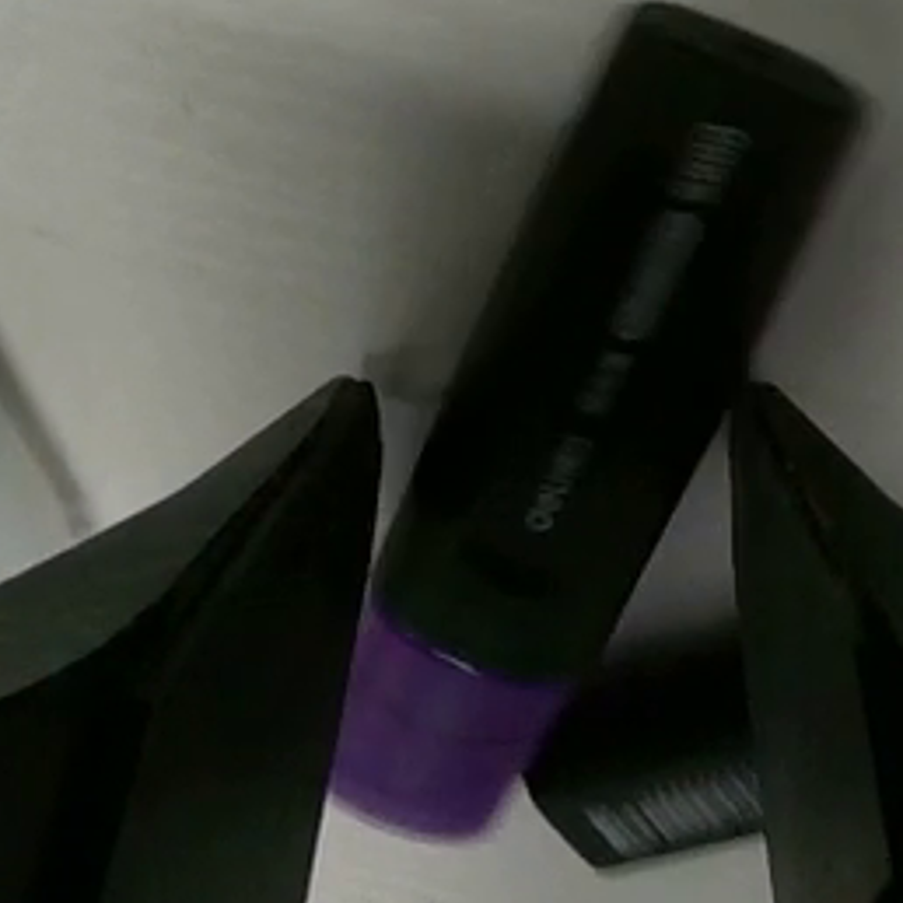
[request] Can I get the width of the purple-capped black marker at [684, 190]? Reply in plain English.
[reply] The purple-capped black marker at [684, 190] is approximately 2.6cm in width.
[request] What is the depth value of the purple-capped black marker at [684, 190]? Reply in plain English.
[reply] The picture puts the purple-capped black marker at [684, 190] at a depth of 12.2cm.
